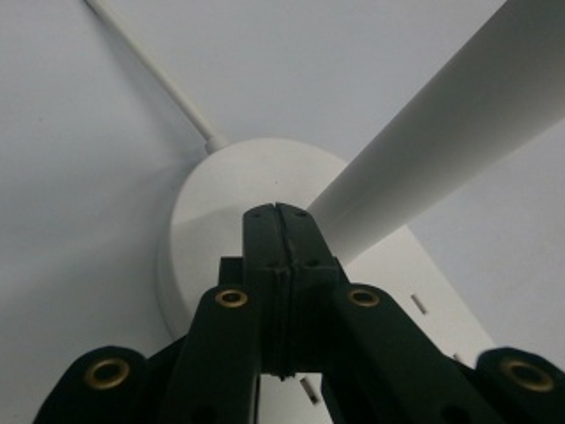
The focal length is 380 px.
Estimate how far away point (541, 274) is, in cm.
21.8
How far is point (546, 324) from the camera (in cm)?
20.1
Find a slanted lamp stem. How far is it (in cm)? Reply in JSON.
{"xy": [463, 113], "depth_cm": 7.1}
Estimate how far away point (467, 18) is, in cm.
34.5
